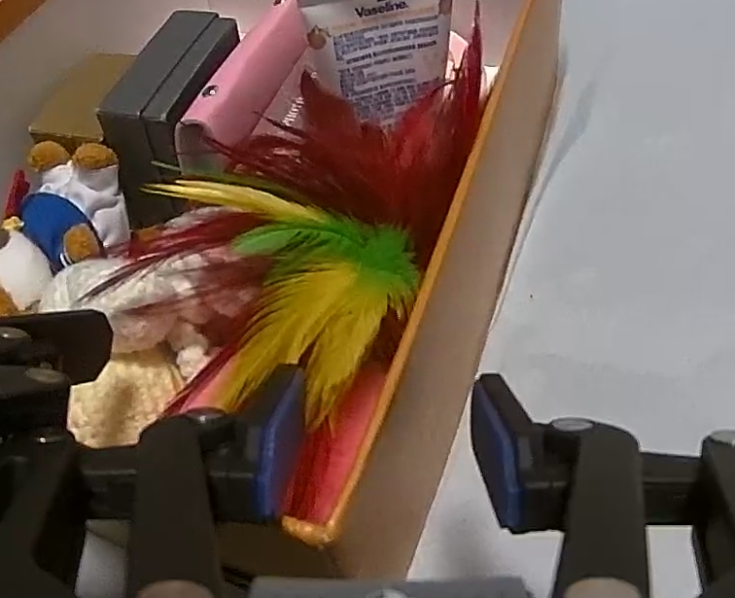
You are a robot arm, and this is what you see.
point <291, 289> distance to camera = 0.184 m
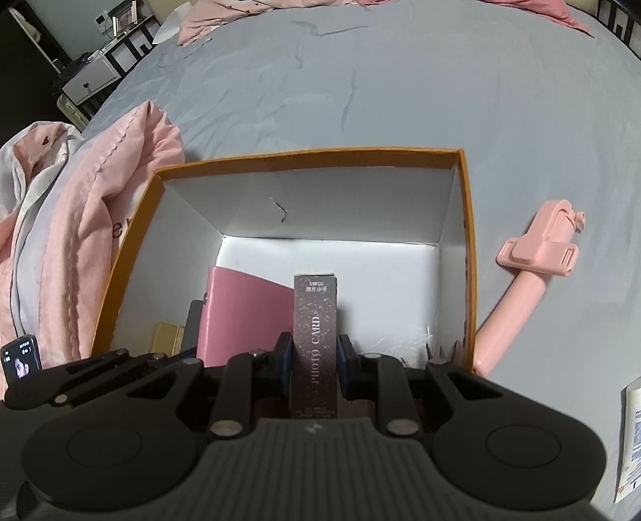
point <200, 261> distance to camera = 0.266 m
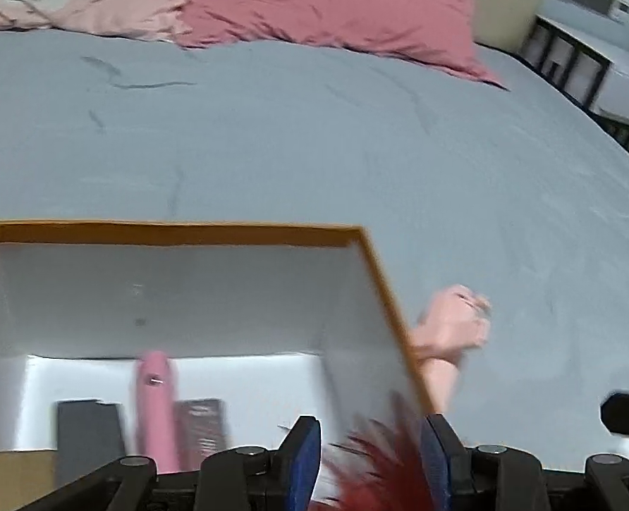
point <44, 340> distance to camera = 0.308 m
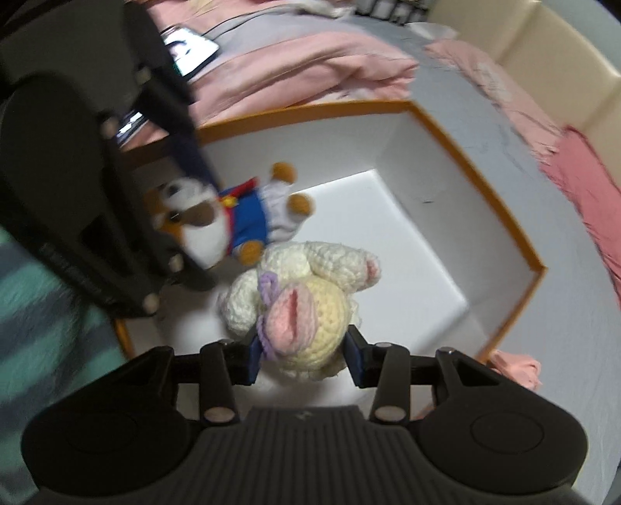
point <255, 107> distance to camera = 0.244 m
